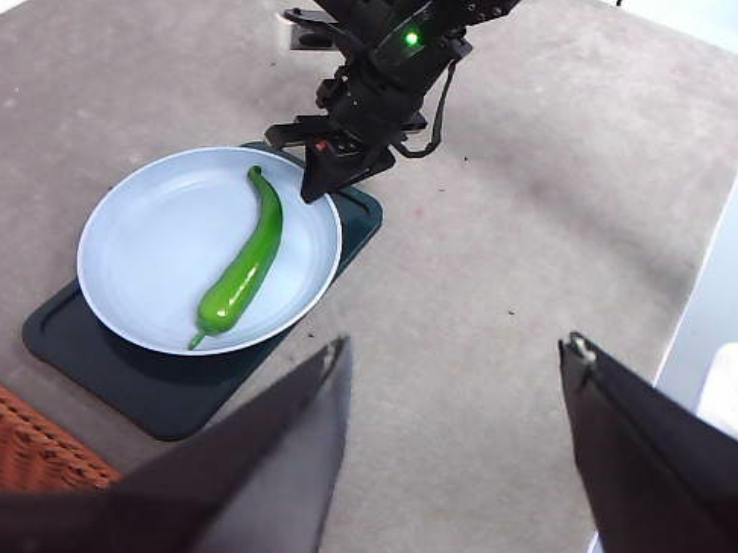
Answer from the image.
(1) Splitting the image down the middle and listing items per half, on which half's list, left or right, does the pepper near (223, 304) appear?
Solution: Left
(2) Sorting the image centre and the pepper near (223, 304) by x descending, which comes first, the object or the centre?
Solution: The centre
